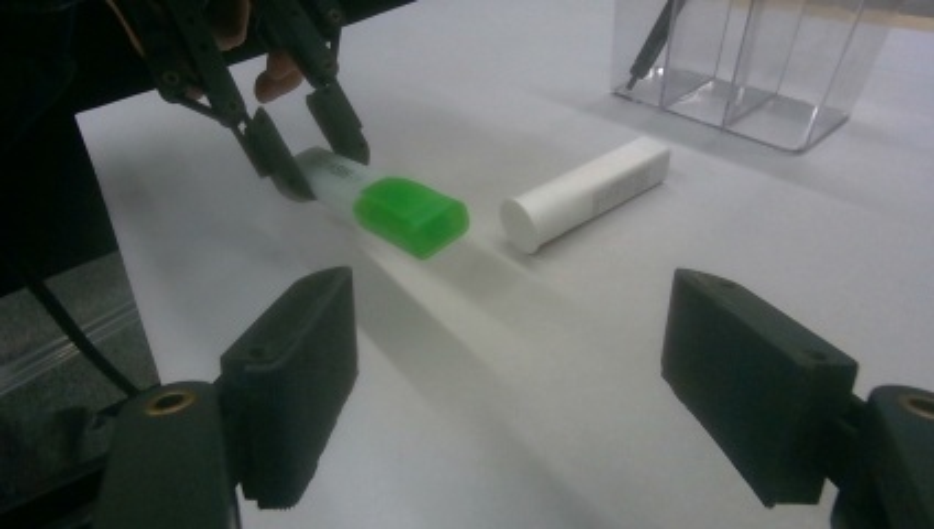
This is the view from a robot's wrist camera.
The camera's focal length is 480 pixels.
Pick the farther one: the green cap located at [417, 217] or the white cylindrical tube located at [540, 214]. The white cylindrical tube.
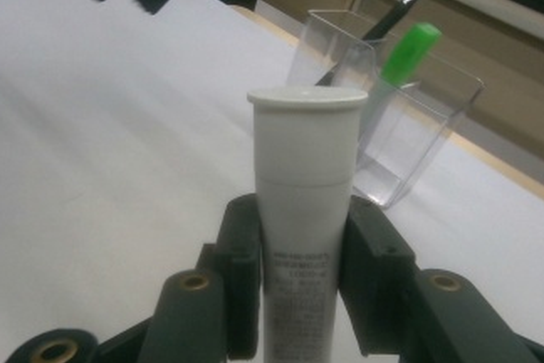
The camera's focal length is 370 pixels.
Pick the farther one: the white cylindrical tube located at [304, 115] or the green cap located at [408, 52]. The green cap.
